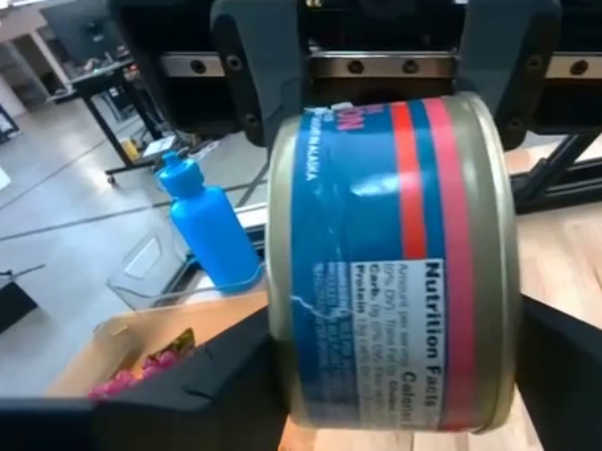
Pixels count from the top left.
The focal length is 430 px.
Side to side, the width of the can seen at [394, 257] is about 45 mm.
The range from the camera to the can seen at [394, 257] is 76 mm.
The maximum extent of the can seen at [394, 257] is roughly 69 mm.
